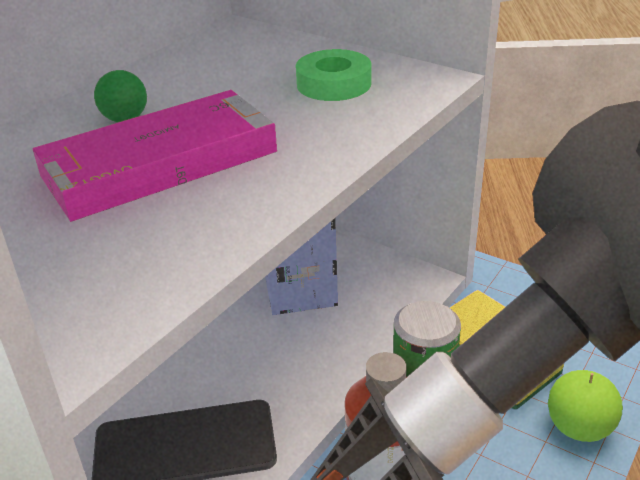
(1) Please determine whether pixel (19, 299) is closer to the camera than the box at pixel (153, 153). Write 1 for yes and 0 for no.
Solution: 1
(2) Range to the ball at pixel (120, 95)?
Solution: around 24.9 inches
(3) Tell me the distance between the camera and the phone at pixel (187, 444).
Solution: around 26.3 inches
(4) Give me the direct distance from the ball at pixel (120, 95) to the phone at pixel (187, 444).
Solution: around 11.6 inches
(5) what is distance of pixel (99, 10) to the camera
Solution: around 27.9 inches
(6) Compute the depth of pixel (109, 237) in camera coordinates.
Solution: around 20.8 inches
